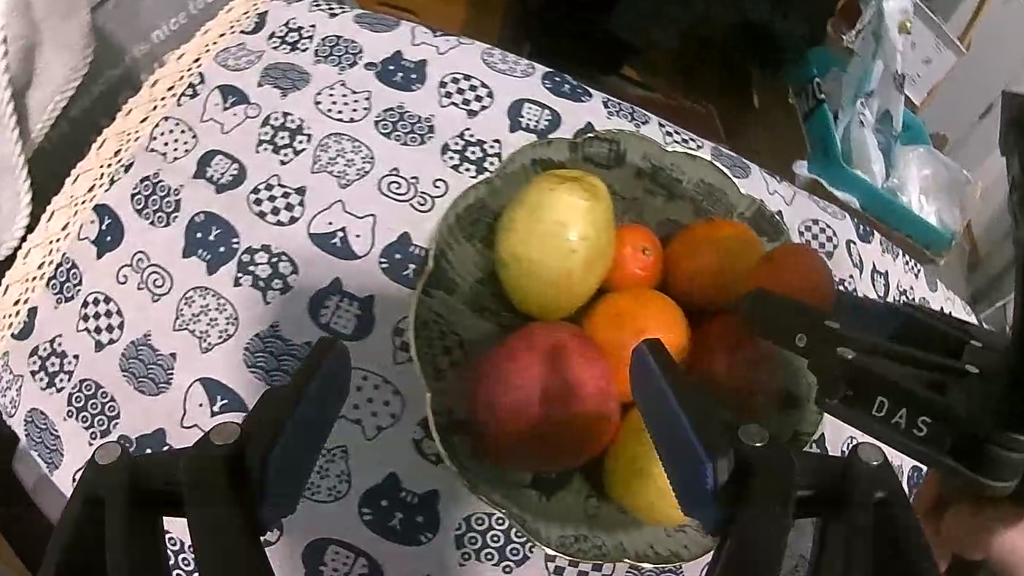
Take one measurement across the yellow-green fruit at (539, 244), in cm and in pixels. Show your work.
Physical size: about 5.9 cm
Edge pixels: (495, 244), (613, 244)
Size in the image = 613 - 495 = 118 px
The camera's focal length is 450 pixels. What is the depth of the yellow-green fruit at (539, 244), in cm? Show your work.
Distance = focal length * physical size / size in the image = 450 * 5.9 / 118 = 22.5 cm
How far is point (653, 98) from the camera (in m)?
0.735
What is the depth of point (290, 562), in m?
0.154
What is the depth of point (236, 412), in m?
0.196
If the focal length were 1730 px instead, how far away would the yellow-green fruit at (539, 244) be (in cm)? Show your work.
Distance = focal length * physical size / size in the image = 1730 * 5.9 / 118 = 86.5 cm
